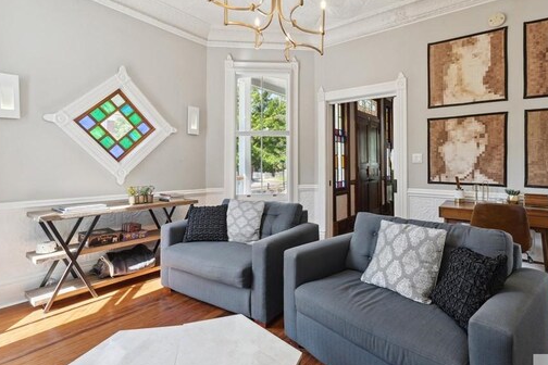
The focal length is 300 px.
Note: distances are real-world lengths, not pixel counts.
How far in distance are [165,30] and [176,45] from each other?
0.64 feet

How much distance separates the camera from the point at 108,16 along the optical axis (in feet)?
10.7

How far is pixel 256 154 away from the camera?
170 inches

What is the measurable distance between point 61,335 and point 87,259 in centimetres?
107

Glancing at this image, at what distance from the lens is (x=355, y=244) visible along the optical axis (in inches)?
83.6

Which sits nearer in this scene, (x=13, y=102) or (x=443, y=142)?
(x=13, y=102)

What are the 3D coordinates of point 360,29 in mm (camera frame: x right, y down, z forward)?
(1143, -2013, 3808)

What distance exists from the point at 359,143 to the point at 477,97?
245cm

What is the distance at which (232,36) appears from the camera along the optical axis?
415 cm

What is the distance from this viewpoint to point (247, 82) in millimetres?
4280

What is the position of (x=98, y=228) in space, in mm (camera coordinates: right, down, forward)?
(-1766, 459, 3246)

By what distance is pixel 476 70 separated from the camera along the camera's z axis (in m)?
3.00

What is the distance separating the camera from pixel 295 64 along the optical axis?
4.21 metres

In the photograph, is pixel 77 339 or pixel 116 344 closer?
pixel 116 344

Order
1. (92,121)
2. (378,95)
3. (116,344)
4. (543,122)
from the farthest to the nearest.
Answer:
(378,95), (92,121), (543,122), (116,344)

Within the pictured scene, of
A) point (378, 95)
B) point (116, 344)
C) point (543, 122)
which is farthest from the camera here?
point (378, 95)

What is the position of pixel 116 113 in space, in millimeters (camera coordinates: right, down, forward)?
(-1676, -753, 3366)

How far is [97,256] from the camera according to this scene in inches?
129

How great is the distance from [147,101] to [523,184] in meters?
4.09

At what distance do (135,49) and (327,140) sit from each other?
8.61 feet

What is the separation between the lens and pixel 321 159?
427cm

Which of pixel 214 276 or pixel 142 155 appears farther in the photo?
pixel 142 155

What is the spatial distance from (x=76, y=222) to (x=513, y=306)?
3268mm
